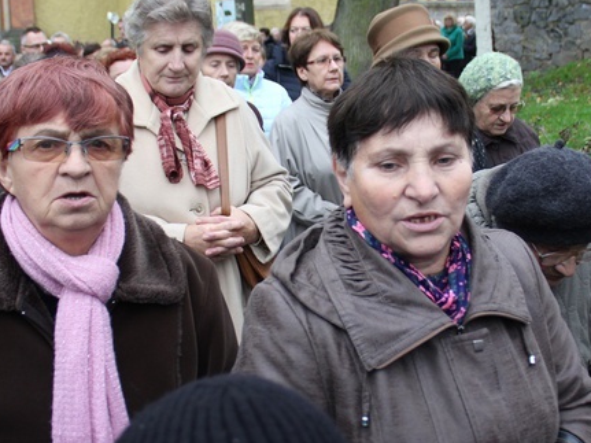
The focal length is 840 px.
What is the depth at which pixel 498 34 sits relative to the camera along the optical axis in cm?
1643

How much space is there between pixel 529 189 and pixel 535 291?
0.43 metres

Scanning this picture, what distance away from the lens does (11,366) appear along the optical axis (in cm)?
200

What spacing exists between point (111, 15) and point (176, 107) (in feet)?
29.2

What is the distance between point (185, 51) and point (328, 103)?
1.22 meters

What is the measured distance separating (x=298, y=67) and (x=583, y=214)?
100 inches

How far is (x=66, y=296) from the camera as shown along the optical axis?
203cm

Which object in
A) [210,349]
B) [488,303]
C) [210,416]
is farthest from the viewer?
[210,349]

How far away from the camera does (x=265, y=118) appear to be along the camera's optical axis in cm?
591

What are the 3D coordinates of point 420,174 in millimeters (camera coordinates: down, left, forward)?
(-108, -289, 1929)

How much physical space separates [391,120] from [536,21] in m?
14.8

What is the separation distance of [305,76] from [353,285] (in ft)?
9.25

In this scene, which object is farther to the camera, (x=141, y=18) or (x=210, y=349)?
(x=141, y=18)

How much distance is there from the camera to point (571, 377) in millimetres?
2069

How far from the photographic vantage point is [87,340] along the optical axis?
78.8 inches

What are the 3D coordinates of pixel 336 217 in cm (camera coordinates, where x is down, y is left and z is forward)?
(-1, -10, 207)

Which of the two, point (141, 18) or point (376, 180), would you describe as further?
point (141, 18)

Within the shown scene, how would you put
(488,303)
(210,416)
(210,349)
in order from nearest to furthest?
(210,416)
(488,303)
(210,349)

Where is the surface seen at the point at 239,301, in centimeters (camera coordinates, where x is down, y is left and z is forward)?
(30, 21, 322)

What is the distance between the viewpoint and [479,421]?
180cm

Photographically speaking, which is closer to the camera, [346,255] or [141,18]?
[346,255]

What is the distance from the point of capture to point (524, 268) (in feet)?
6.72

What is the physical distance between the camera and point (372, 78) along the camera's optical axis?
6.66 ft
